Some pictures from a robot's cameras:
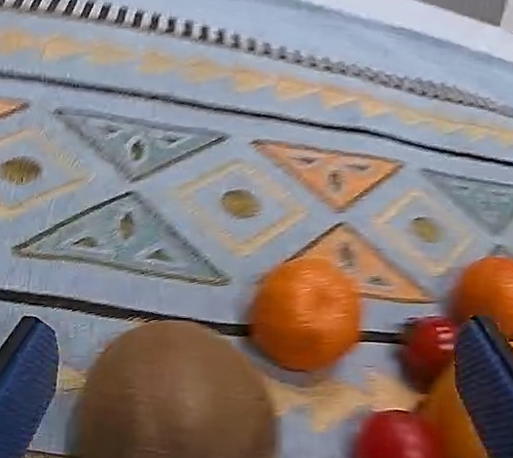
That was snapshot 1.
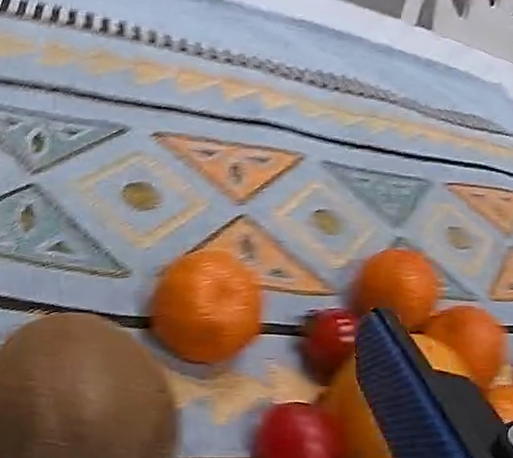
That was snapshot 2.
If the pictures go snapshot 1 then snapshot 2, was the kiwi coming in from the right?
Yes
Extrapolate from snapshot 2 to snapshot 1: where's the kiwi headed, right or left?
Right
